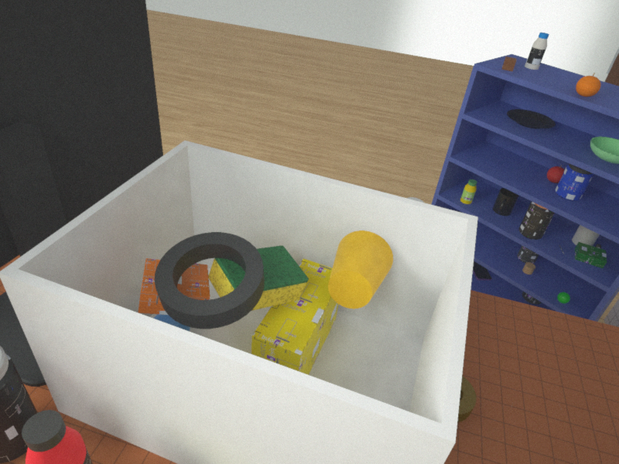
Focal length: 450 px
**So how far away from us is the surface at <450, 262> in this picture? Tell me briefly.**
Seen from the camera, the surface at <450, 262> lies at a depth of 57.9 centimetres.

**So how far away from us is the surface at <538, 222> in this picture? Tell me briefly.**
Seen from the camera, the surface at <538, 222> lies at a depth of 155.0 centimetres.

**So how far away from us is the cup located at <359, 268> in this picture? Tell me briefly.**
Seen from the camera, the cup located at <359, 268> lies at a depth of 52.9 centimetres.

